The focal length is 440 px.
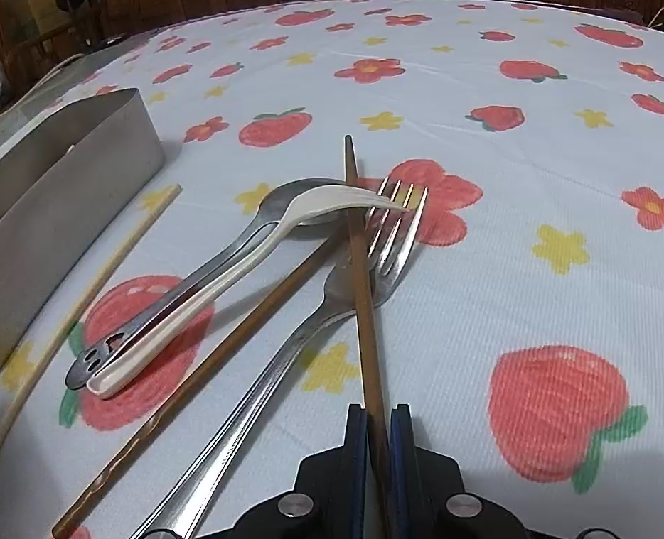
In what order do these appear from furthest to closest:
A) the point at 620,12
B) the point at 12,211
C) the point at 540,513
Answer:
the point at 620,12
the point at 12,211
the point at 540,513

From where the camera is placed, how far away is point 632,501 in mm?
91

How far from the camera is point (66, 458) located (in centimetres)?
13.9

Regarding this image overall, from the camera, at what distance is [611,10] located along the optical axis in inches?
31.48

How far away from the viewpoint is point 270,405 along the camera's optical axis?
0.459 ft

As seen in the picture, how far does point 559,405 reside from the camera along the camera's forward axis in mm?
118

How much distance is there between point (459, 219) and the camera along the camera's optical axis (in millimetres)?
185

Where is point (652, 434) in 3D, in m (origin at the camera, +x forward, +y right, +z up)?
(0.103, 0.099, -0.050)

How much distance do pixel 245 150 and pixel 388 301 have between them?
156mm

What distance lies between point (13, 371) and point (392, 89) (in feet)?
0.973

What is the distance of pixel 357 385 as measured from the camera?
0.456ft

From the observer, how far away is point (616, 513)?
0.090 m

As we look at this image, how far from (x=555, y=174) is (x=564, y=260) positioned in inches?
2.45

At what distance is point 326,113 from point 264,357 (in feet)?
0.619

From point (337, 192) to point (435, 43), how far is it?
0.265 m

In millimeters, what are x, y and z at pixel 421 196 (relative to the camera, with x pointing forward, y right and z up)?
(199, 41, 34)

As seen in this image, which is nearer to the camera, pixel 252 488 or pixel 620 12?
pixel 252 488

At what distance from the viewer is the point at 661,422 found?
10.4cm

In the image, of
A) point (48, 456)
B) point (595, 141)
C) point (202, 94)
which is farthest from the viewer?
point (202, 94)

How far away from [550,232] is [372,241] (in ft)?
0.253

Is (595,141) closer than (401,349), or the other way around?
(401,349)

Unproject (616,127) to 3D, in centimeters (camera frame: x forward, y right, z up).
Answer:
(22.4, 17.5, 9.5)

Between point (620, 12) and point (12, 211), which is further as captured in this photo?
point (620, 12)
